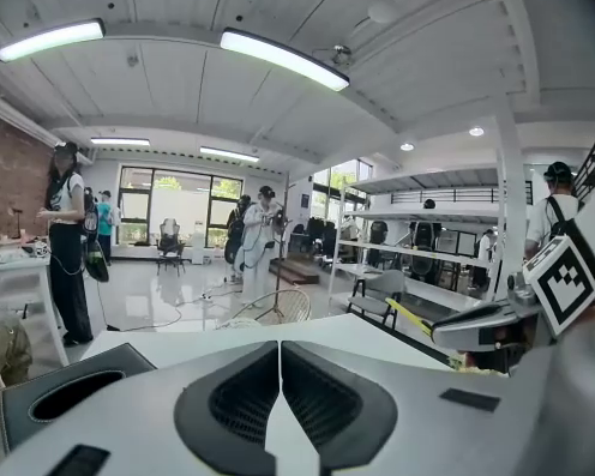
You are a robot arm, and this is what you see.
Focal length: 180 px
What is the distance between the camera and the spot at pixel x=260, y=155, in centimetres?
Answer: 425.4cm
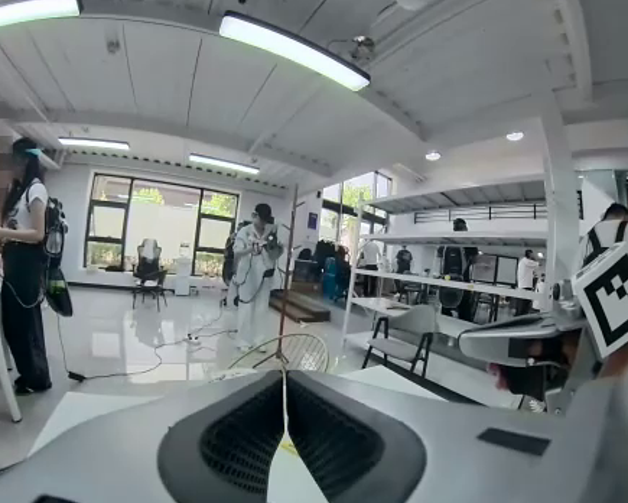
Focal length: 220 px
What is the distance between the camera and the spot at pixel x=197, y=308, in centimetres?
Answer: 333.4cm
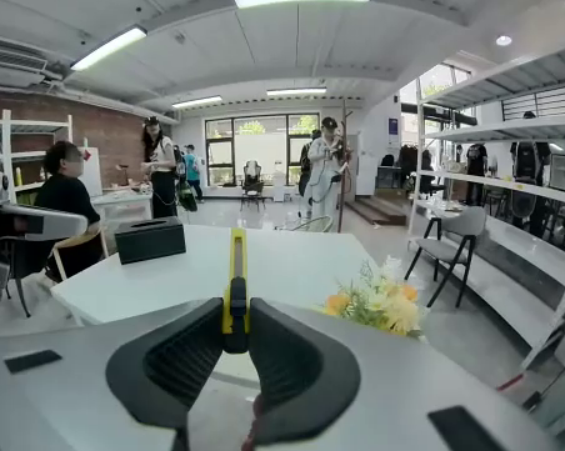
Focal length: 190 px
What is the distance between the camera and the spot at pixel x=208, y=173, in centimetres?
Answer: 500.8cm
